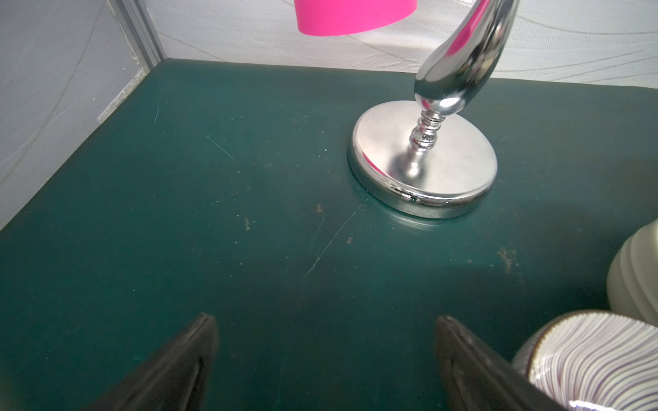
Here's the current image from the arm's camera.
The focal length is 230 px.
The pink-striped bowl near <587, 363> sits 13 centimeters from the gripper's fingertips.
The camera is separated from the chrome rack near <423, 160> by 21 centimeters.
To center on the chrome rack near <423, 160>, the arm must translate right.
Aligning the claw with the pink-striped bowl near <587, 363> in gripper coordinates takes 13 centimeters right and 3 centimeters down.
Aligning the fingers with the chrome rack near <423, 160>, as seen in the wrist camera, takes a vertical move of 2 centimeters up.
